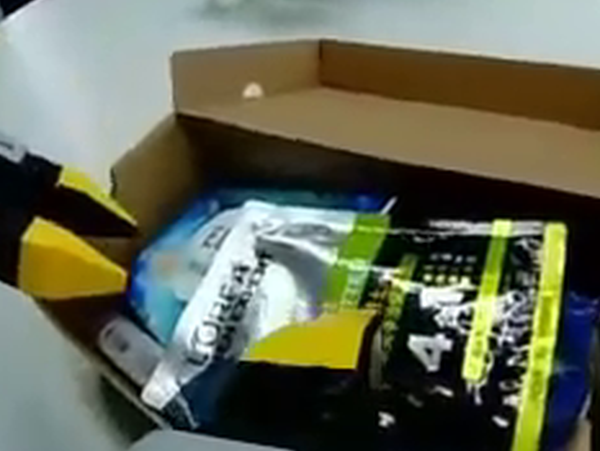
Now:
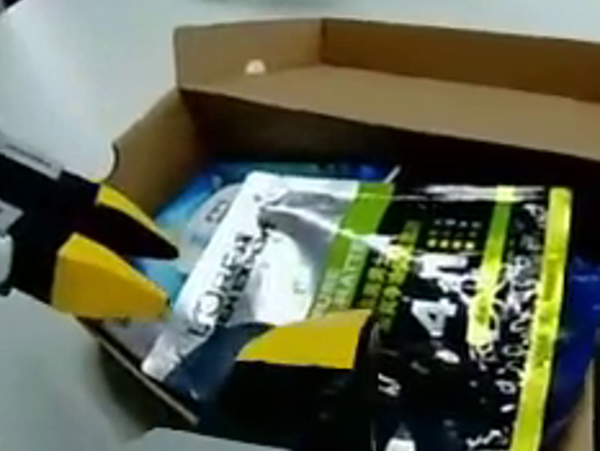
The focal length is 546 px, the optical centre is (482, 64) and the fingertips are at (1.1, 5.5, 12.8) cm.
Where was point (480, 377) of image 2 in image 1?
[475, 411]
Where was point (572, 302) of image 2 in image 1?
[568, 337]
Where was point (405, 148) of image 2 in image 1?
[402, 178]
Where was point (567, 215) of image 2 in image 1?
[563, 251]
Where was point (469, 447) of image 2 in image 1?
out of view
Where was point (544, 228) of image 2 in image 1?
[539, 263]
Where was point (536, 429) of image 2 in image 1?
out of view
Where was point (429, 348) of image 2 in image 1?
[425, 383]
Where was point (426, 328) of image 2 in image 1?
[422, 362]
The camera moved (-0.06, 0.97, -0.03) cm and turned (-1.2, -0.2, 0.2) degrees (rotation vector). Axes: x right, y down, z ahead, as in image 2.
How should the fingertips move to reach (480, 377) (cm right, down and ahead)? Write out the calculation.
Match in image 1: (475, 411)
Lens distortion: too large to triangulate
Depth by eye ≈ 15.4 cm
Right of the camera ≈ -0.1 cm
Down from the camera ≈ 10.0 cm
From the fingertips = (right, down, depth) - fingertips = (-0.1, 10.0, 15.4) - (1.1, 5.5, 12.8) = (-1.2, 4.5, 2.6) cm
Between the fingers? no
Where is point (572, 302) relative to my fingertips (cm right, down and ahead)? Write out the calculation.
Match in image 1: (568, 337)
Lens distortion: too large to triangulate
Depth by eye ≈ 18.3 cm
Right of the camera ≈ 3.3 cm
Down from the camera ≈ 8.6 cm
From the fingertips = (right, down, depth) - fingertips = (3.3, 8.6, 18.3) - (1.1, 5.5, 12.8) = (2.2, 3.1, 5.5) cm
Between the fingers? no
